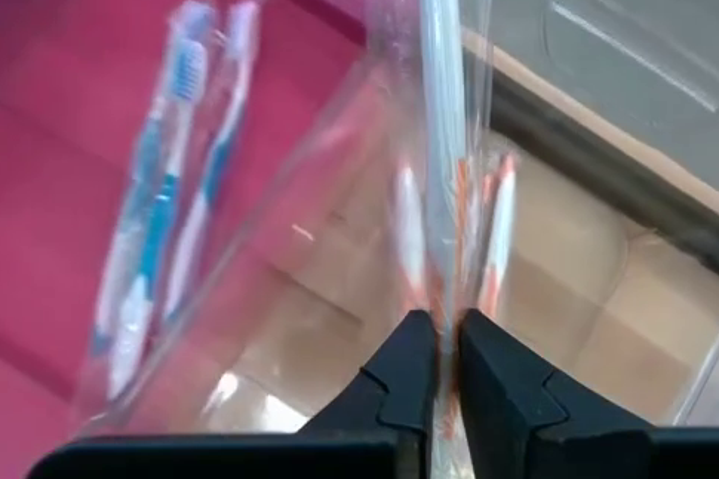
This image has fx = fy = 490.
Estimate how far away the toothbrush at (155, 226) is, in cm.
23.6
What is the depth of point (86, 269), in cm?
24.1
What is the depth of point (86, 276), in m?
0.24
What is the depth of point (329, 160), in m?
0.25
